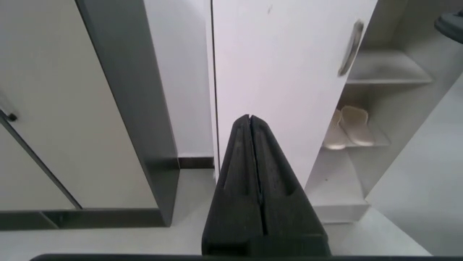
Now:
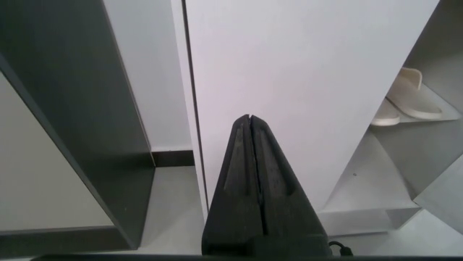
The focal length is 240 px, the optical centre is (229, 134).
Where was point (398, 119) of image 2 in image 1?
[344, 145]
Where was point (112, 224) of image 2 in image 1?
[157, 206]
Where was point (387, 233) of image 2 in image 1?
[352, 224]
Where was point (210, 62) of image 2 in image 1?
[228, 120]
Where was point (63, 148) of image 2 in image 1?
[141, 158]
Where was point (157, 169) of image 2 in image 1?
[181, 170]
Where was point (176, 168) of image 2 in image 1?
[196, 170]
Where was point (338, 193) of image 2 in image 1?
[312, 193]
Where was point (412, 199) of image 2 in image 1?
[364, 198]
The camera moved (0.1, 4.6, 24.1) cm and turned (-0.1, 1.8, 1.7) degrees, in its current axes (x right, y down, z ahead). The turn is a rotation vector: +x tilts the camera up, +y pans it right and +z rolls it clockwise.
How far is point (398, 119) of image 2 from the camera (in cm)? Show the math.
In image 1: (344, 145)
Lens distortion: small
With the camera's turn undone = (344, 145) rotated by (0.1, -1.8, -1.7) degrees = (335, 141)
Disparity in x = 335 − 398 = -63 px
Pixels from centre = 335 − 229 = 106 px
Depth = (focal length × move right − pixels from centre × move ahead) / disparity = (240 × 0.1 − 106 × 24.1) / (-63) = (24 − 2554.6) / (-63) = -2530.6 / (-63) = 40.2 cm
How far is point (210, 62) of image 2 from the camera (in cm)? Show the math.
In image 1: (228, 120)
Lens distortion: small
With the camera's turn undone = (228, 120) rotated by (0.1, -1.8, -1.7) degrees = (220, 120)
Disparity in y = 120 − 62 = 58 px
Pixels from centre = 120 − 134 = -14 px
Depth = (focal length × move down − pixels from centre × move ahead) / disparity = (240 × 4.6 − (-14) × 24.1) / 58 = (1104 − (-337.4)) / 58 = 1441.4 / 58 = 24.9 cm
